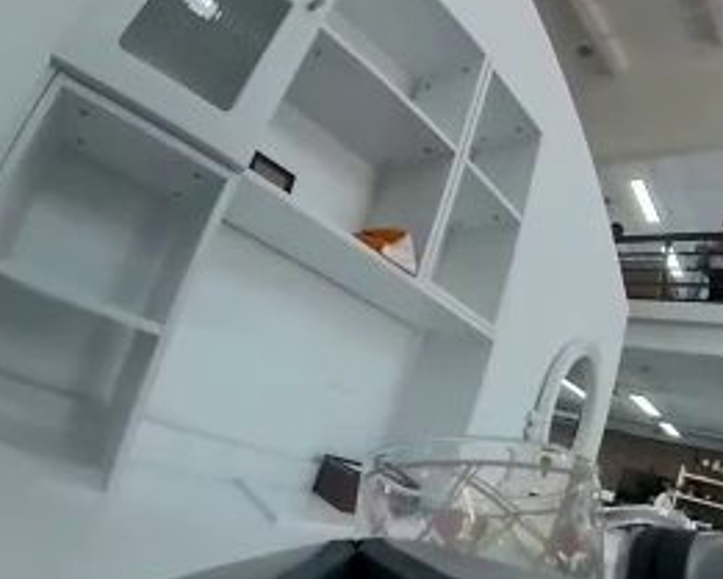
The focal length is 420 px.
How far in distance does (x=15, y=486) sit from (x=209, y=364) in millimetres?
436

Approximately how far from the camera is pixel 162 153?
570 mm

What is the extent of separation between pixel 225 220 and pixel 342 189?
0.32 m

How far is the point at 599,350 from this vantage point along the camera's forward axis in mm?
1919

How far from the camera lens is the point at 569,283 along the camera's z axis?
1643 millimetres

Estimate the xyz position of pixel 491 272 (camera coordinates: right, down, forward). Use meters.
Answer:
(0.334, -0.046, 1.055)

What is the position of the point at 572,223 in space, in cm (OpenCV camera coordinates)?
(86.6, -28.6, 163.8)

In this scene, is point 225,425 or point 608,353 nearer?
point 225,425

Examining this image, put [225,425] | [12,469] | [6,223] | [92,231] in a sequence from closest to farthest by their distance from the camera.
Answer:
[12,469] < [6,223] < [92,231] < [225,425]

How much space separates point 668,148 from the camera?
2.98 m

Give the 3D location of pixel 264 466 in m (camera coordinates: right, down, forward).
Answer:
(-0.216, 0.393, 0.863)

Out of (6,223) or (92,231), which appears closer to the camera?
(6,223)

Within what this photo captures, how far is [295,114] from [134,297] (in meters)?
0.54

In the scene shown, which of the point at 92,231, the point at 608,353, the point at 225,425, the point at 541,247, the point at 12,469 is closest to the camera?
the point at 12,469

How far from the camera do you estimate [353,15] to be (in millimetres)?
973

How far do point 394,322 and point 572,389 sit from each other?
127.1cm

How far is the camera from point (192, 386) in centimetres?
77.7

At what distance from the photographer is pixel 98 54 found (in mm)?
459

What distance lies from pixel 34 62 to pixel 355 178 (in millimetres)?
720

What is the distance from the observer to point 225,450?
2.662 ft

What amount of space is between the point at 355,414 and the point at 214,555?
0.58 m

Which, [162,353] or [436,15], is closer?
[162,353]

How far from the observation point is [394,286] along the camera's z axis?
0.86 metres
